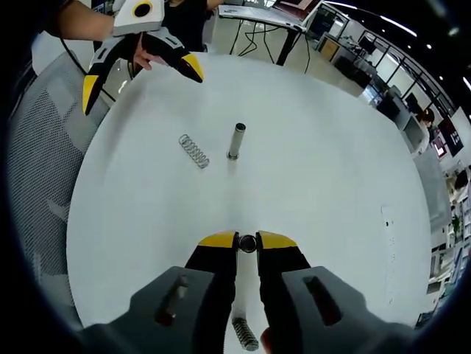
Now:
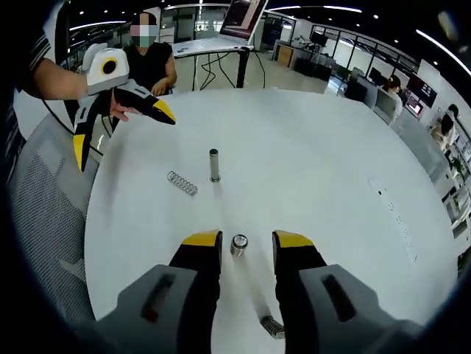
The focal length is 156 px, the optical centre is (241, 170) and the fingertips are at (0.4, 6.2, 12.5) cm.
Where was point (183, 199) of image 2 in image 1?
[190, 169]
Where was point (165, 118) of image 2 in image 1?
[193, 74]
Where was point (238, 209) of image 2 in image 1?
[249, 197]
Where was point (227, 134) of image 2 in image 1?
[257, 110]
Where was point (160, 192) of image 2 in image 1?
[167, 155]
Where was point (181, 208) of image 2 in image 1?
[186, 178]
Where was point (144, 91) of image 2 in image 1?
[176, 42]
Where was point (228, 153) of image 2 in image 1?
[253, 131]
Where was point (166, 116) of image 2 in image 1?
[194, 72]
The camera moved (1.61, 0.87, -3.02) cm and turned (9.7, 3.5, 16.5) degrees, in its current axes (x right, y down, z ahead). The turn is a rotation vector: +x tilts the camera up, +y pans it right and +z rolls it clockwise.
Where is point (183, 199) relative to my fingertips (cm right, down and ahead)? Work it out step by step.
In image 1: (190, 169)
Lens distortion: too large to triangulate
Depth by eye ≈ 21.6 cm
Right of the camera ≈ -8.7 cm
Down from the camera ≈ 4.3 cm
Offset = (right, down, depth) - fingertips = (-8.7, 4.3, 21.6) - (0.4, 6.2, 12.5) = (-9.1, -1.9, 9.1) cm
Between the fingers? no
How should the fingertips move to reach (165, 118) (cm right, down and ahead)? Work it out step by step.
In image 1: (193, 74)
Lens distortion: too large to triangulate
Depth by eye ≈ 21.7 cm
Right of the camera ≈ -12.0 cm
Down from the camera ≈ -8.2 cm
Offset = (right, down, depth) - fingertips = (-12.0, -8.2, 21.7) - (0.4, 6.2, 12.5) = (-12.4, -14.4, 9.2) cm
Between the fingers? no
